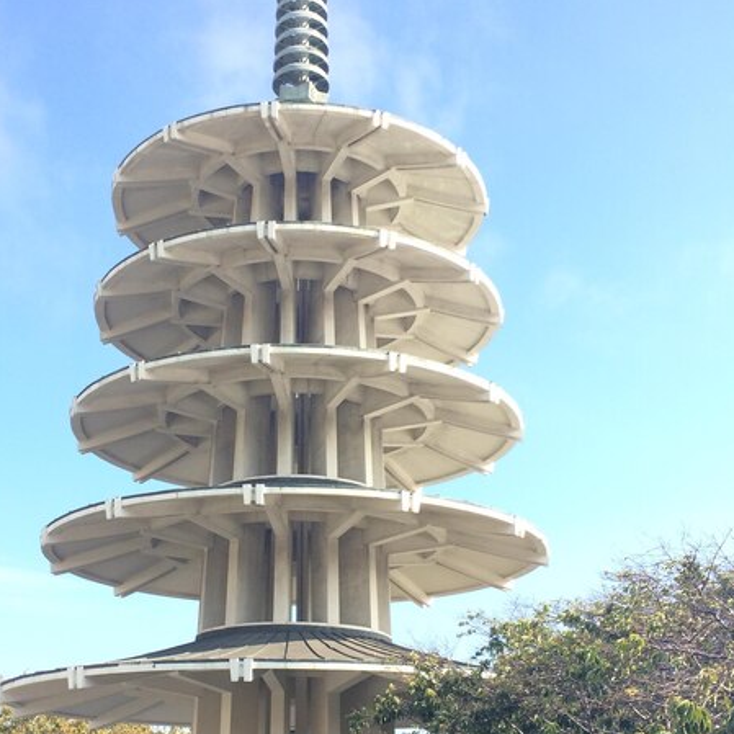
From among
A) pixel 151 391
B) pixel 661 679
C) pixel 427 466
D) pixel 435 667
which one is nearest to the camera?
pixel 661 679

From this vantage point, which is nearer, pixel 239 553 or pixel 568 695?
pixel 568 695

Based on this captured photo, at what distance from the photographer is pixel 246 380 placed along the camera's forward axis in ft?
115

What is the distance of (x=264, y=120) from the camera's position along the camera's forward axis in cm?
3594

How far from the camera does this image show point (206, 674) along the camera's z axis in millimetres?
30415

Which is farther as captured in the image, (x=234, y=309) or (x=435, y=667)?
(x=234, y=309)

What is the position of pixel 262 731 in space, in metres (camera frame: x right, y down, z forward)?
(-3.02, 10.51, 33.03)

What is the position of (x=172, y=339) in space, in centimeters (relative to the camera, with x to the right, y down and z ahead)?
(-723, -103, 4212)

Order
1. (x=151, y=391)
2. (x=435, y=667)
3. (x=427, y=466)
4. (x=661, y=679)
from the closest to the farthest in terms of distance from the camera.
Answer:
(x=661, y=679)
(x=435, y=667)
(x=151, y=391)
(x=427, y=466)

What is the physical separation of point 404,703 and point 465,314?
51.2ft

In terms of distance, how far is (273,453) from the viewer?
36723mm

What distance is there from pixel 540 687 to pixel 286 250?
1580 cm

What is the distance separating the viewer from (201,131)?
36.8 meters

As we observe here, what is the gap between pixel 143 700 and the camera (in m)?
36.5

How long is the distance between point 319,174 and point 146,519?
13447 millimetres

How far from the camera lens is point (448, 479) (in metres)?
44.1

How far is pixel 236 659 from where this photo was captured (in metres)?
28.0

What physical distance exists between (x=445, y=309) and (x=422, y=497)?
1022 centimetres

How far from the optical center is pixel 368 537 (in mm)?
35166

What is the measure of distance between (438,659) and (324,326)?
482 inches

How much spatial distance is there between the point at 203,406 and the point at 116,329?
5071 mm

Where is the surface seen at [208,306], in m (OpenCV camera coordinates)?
(-5.58, -2.13, 39.91)

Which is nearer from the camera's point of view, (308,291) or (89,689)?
(89,689)
